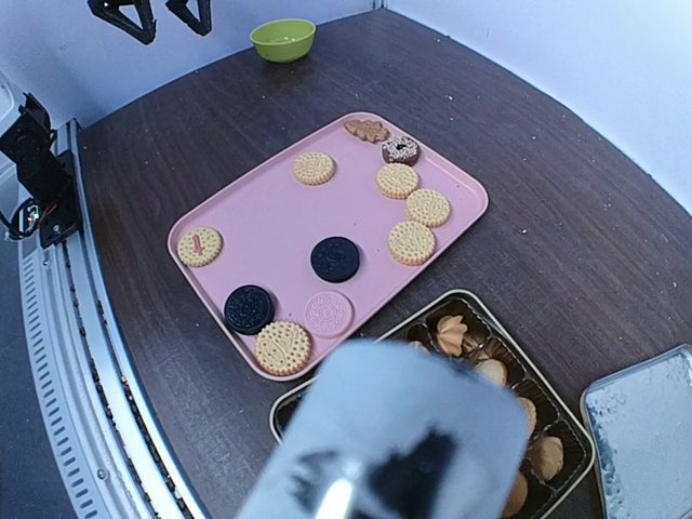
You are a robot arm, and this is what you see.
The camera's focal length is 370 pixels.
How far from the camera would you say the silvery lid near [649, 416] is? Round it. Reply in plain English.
Along the camera's viewing axis, the silvery lid near [649, 416] is 26 centimeters out.
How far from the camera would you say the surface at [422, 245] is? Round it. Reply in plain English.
Along the camera's viewing axis, the surface at [422, 245] is 35 centimeters out.
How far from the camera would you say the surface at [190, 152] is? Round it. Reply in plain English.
Along the camera's viewing axis, the surface at [190, 152] is 45 centimeters out.
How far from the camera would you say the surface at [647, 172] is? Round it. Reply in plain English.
Along the camera's viewing axis, the surface at [647, 172] is 46 centimeters out.
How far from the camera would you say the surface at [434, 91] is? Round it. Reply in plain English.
Along the camera's viewing axis, the surface at [434, 91] is 52 centimeters out.
